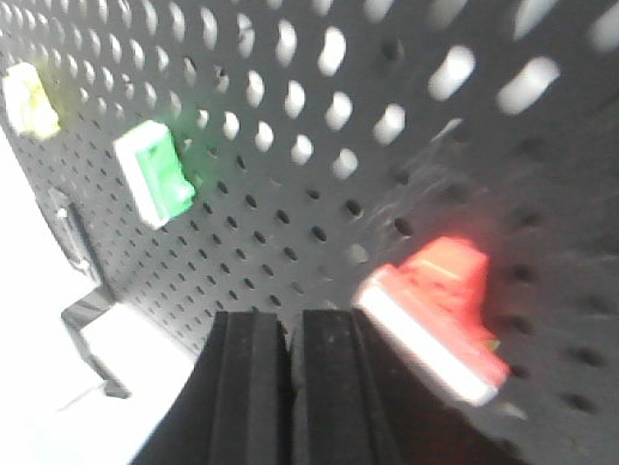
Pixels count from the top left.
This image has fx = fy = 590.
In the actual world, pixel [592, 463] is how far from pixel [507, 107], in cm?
10.1 centimeters.
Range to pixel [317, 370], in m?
0.094 meters.
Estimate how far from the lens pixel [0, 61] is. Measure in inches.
14.1 inches.
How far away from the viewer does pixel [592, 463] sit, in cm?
16.6 centimeters.
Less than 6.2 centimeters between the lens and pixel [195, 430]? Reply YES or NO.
NO.
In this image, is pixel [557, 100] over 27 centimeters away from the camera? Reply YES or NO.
NO.
